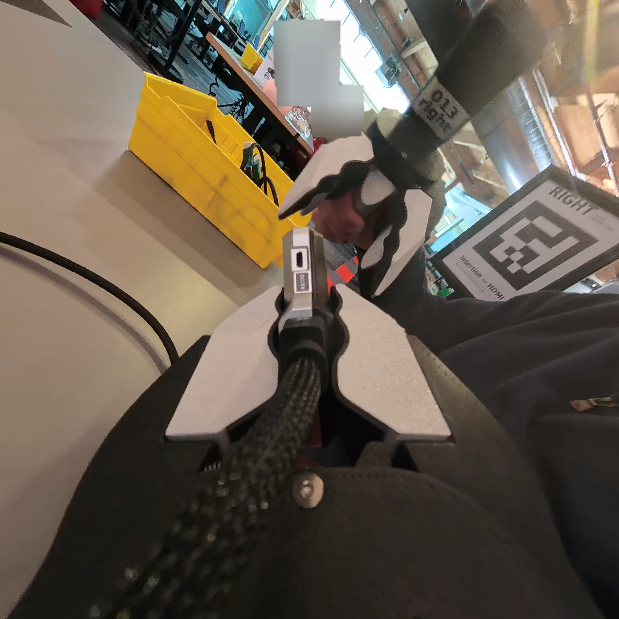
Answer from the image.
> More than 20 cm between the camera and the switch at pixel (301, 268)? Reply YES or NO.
NO.
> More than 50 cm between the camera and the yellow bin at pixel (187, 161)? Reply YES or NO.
NO.
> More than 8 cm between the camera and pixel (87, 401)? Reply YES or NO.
YES.
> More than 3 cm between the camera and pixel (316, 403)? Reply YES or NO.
YES.
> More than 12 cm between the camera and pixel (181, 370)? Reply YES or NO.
NO.
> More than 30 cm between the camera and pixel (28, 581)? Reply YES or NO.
NO.
